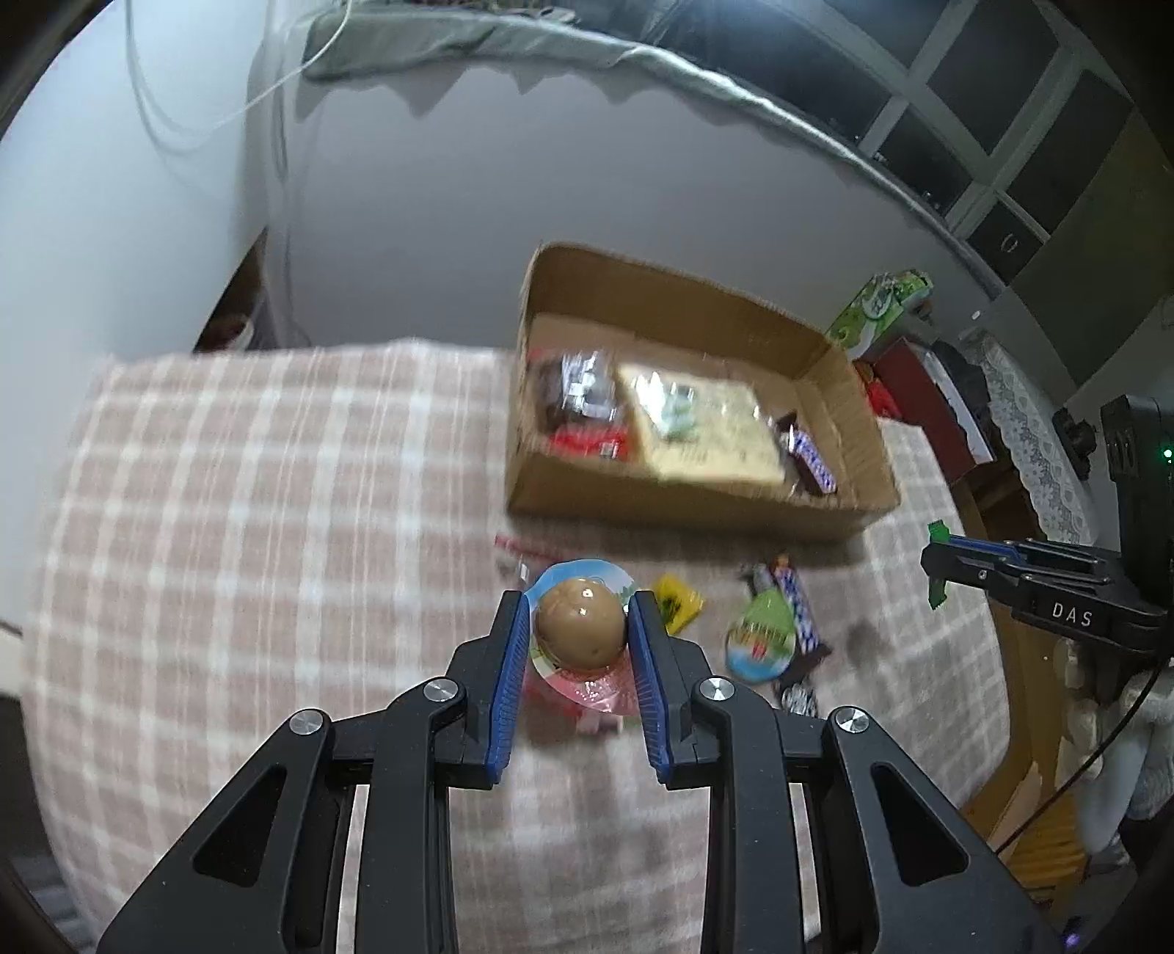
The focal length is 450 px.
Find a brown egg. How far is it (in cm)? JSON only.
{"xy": [580, 614], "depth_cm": 11.8}
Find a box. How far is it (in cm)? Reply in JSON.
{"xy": [585, 299], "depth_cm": 30.1}
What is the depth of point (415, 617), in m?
0.196
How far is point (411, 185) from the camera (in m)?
0.500
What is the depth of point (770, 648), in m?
0.220
